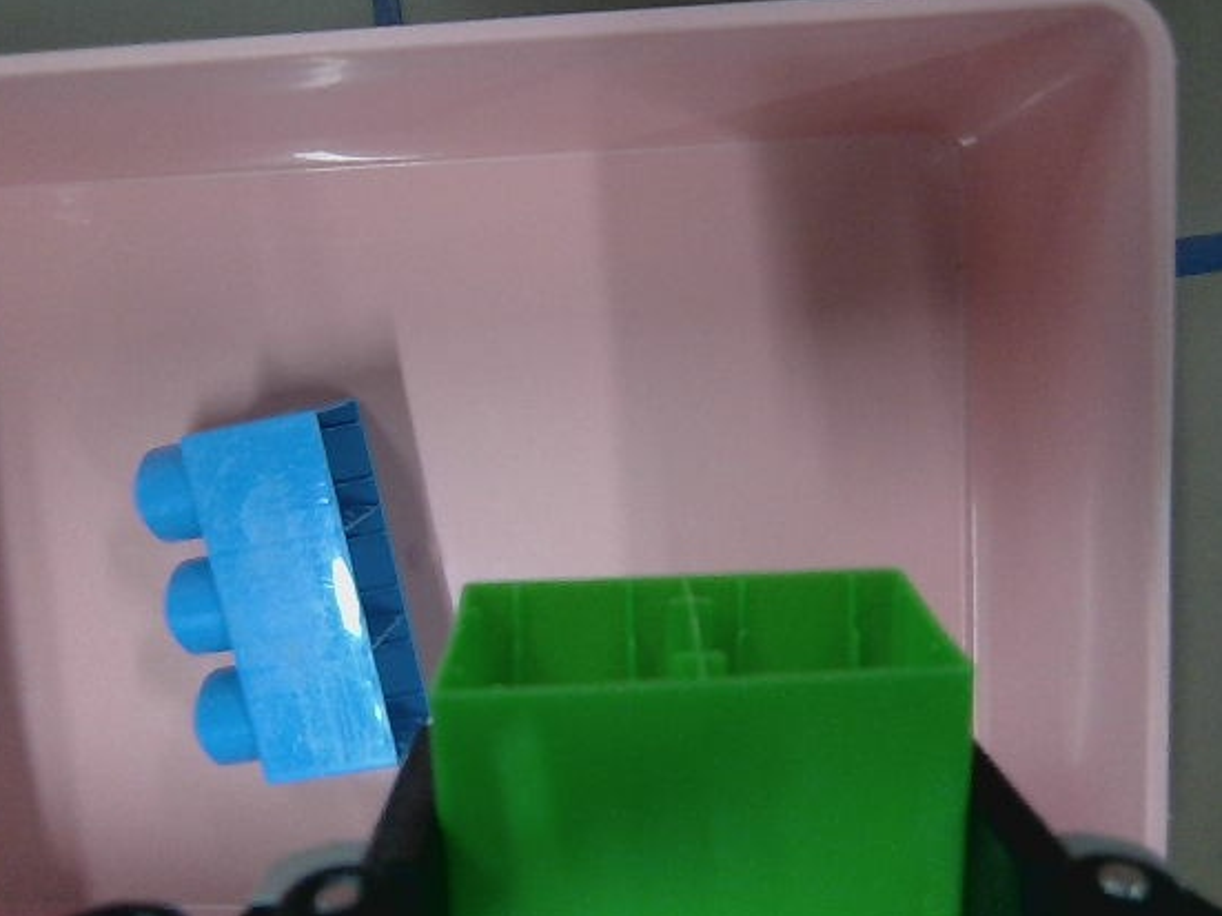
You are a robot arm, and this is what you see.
[INFO] the blue block at x=293, y=591 distance from lens: 25.9 centimeters.
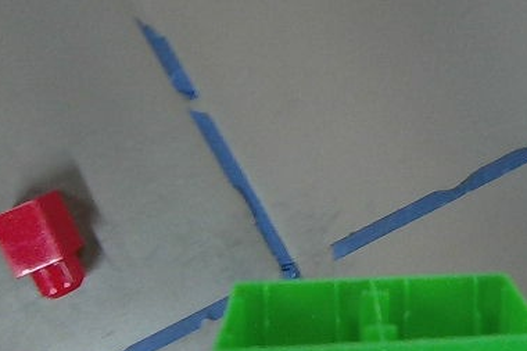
[INFO] the red block distance from lens: 35.2 centimeters.
